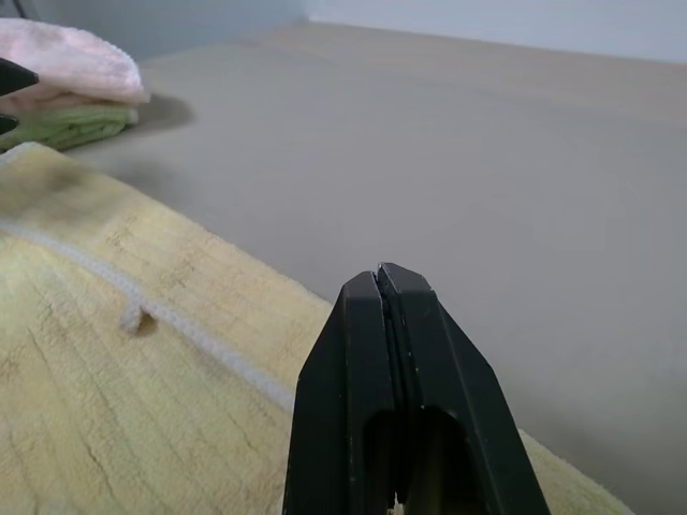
depth at pixel (25, 249): 28.2 centimetres
pixel (54, 491) z distance from camera: 15.7 centimetres
est. distance pixel (680, 438) to pixel (31, 262): 35.3 centimetres
